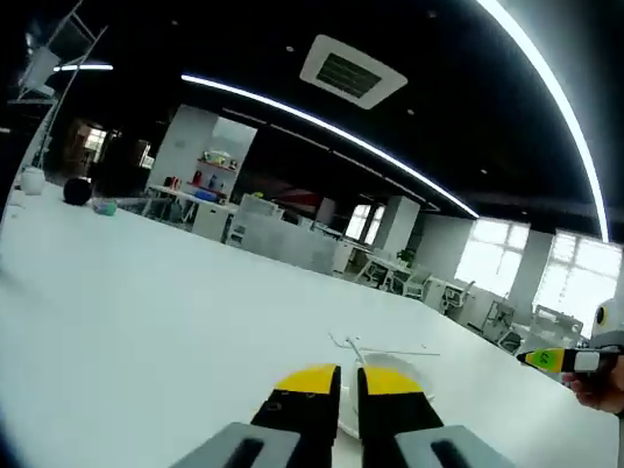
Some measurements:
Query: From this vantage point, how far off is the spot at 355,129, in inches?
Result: 143
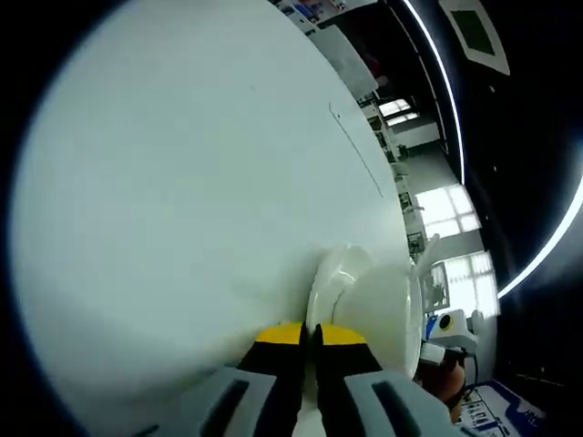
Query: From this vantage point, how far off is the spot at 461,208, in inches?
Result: 156
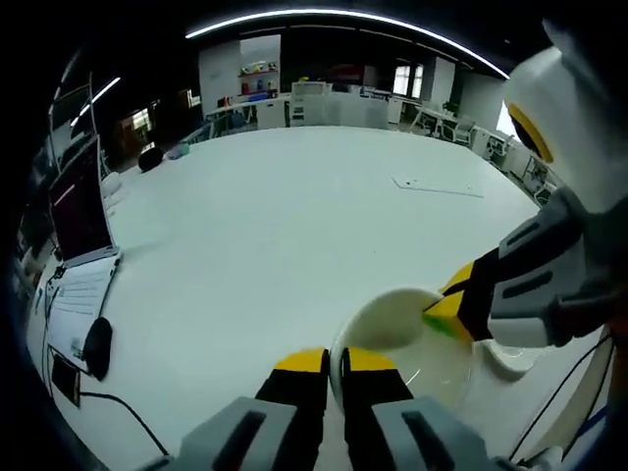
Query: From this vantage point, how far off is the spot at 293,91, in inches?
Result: 82
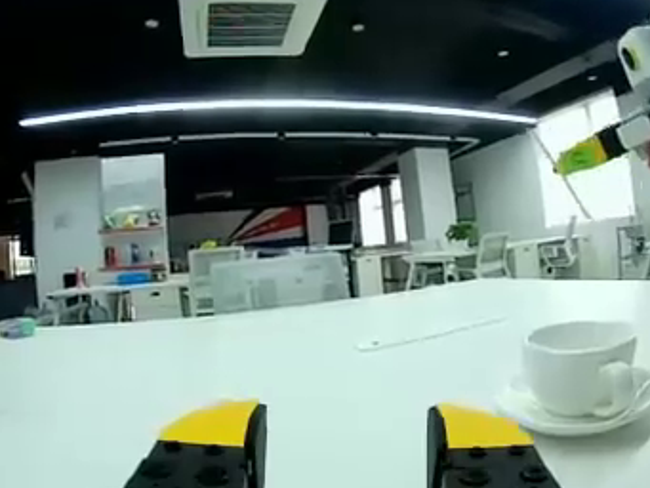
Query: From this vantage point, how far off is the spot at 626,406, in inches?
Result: 9
